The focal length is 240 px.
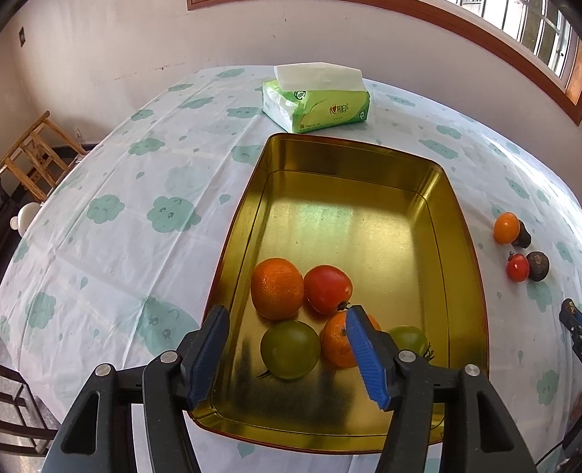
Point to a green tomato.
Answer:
(290, 349)

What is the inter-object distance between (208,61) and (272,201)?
0.852 metres

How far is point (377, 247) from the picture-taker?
20.0cm

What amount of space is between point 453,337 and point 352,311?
117mm

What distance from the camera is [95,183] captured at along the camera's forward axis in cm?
25.1

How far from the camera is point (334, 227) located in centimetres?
21.1

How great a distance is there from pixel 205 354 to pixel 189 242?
0.463 feet

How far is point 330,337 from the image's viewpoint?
5.27 inches

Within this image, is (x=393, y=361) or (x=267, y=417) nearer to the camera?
(x=393, y=361)

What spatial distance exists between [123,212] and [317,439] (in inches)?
10.92

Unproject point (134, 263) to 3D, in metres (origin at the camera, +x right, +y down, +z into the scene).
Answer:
(-0.143, 0.023, 0.184)

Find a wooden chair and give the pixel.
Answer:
(35, 154)

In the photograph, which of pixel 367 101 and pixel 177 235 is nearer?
pixel 177 235

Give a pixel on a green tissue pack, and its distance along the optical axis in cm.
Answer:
[316, 100], 26.8 cm

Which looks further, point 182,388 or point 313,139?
point 313,139

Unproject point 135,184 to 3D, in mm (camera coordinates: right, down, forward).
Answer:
(-190, -65, 244)

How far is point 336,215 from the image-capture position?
0.218m

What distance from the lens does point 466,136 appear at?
35.7 cm

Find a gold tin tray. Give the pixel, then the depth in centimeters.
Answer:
[459, 232], 16.3 centimeters

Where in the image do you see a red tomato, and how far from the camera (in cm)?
(328, 287), 15.1 cm

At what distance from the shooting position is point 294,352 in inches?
4.81

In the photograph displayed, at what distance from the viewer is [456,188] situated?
0.255 m
